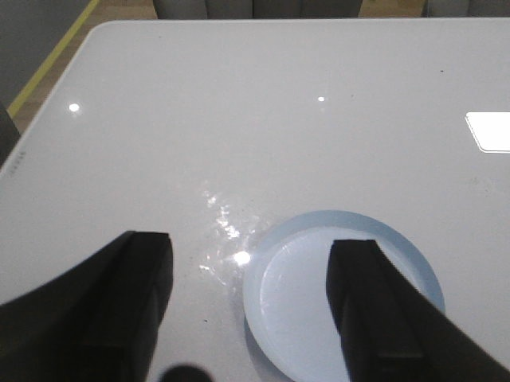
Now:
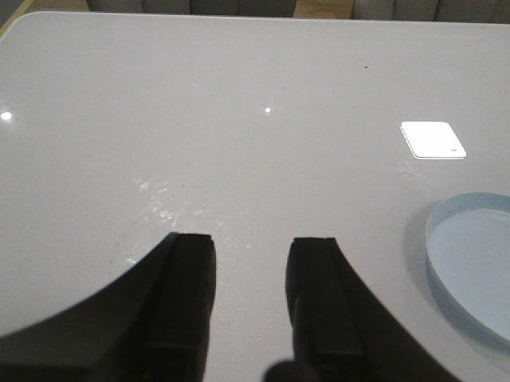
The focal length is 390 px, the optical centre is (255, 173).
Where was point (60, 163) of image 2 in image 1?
[136, 174]
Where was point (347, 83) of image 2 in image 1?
[420, 91]
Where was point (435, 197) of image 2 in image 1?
out of view
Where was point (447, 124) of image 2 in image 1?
out of view
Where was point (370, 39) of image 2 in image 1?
[444, 42]
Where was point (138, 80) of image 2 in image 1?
[205, 90]
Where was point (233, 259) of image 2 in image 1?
[304, 280]
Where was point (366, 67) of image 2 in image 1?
[440, 73]
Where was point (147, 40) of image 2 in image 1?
[214, 48]
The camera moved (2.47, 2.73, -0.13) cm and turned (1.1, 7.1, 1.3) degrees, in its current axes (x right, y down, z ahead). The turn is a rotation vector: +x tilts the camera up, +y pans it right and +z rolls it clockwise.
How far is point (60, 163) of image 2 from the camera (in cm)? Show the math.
In image 1: (136, 174)
Lens distortion: small
Without the rotation = (136, 174) rotated by (-1.1, -7.1, -1.3) degrees = (81, 185)
Shift in y = 185 - 163 = 22 px
Pixels from centre = 185 - 173 = 12 px
Depth = (focal length · move down - pixels from centre · move ahead) / shift = (390 · 2.73 - 12 · (-0.13)) / 22 = (1064.7 - (-1.56)) / 22 = 1066.26 / 22 = 48.5 cm
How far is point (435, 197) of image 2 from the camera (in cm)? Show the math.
In image 1: out of view, so can't triangulate
Depth ≈ 47.3 cm
